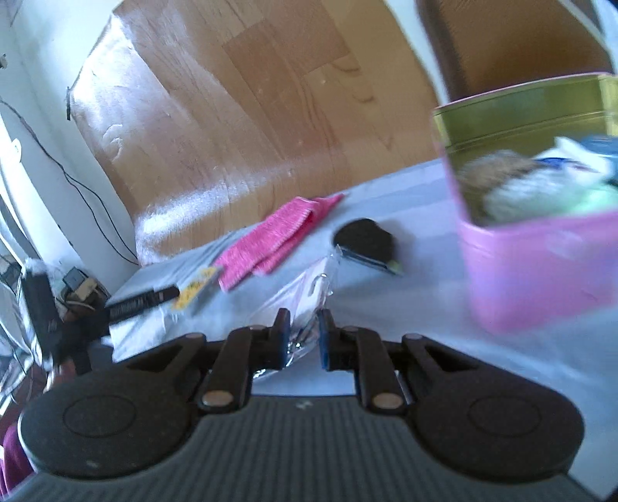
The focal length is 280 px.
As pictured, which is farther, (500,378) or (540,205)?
(540,205)

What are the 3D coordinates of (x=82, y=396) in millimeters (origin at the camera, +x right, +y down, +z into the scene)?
(-51, 35, 45)

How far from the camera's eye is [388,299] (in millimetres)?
199

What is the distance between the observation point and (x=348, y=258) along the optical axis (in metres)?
0.258

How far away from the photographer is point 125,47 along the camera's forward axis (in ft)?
1.254

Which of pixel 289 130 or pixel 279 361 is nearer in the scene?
pixel 279 361

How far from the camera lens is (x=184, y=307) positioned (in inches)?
13.24

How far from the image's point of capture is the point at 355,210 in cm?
34.3

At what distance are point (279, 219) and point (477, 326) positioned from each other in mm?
298

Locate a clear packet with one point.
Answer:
[309,290]

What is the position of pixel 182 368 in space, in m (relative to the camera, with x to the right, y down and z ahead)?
(-0.032, 0.032, 0.066)

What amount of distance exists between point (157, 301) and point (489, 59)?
52.1cm

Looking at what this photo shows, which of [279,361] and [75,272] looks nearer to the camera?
[279,361]

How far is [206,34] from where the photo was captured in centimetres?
35.9

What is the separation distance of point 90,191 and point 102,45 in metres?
0.442

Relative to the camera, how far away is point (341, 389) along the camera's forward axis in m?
0.157

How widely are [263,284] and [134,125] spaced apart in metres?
0.496

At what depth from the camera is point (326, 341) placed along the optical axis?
9.4 cm
